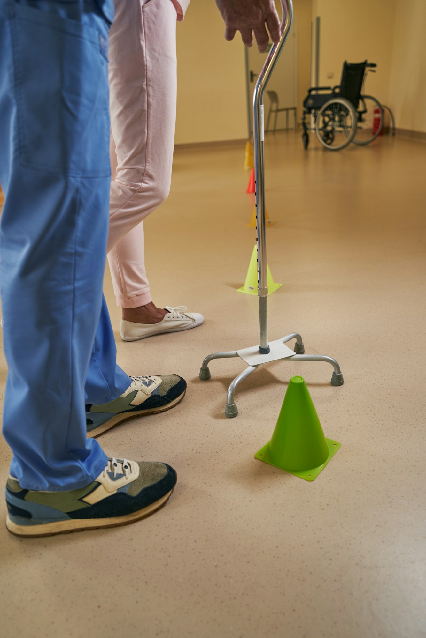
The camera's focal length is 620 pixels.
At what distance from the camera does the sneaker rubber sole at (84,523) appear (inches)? It's about 40.4 inches away.
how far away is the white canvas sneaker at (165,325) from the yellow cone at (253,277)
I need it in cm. I'd say 39.5 centimeters.
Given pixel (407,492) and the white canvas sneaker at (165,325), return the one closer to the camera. I'd say pixel (407,492).
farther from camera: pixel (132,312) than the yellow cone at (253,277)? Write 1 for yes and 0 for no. 0
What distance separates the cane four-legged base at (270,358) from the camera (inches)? The camera is 53.0 inches from the cane four-legged base at (270,358).
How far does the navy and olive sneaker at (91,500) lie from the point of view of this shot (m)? Close to 1.015 meters.
